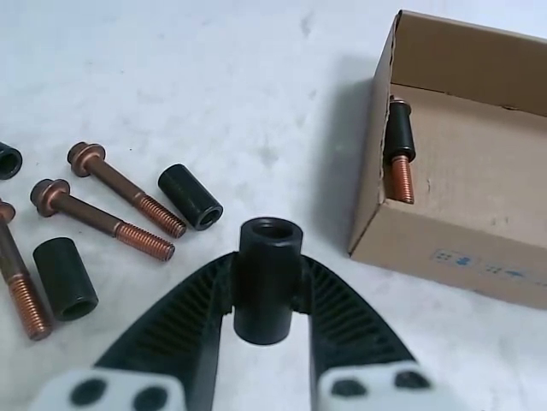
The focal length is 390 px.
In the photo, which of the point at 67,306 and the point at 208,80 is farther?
the point at 208,80

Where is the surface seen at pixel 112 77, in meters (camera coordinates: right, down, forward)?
(-0.100, -0.078, 0.247)

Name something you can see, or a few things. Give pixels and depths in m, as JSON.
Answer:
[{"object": "box", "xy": [377, 171], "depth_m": 0.158}, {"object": "black sleeve", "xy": [269, 256], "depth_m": 0.111}]

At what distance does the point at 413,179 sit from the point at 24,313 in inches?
7.43

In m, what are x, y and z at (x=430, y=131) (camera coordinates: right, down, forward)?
(0.092, -0.039, 0.221)

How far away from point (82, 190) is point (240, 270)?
120 millimetres

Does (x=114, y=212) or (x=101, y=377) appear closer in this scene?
(x=101, y=377)

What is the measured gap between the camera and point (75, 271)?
0.533 ft

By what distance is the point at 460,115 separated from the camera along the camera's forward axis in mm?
230

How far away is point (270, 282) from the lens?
114mm

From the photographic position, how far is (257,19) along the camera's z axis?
28.3 cm

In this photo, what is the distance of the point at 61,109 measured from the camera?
231mm

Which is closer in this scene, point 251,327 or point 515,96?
point 251,327

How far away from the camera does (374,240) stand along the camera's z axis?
0.16 m

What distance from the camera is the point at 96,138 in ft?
0.72

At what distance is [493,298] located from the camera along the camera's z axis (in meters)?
0.17

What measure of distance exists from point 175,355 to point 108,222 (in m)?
0.11

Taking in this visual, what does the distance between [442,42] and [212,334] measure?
0.654 feet
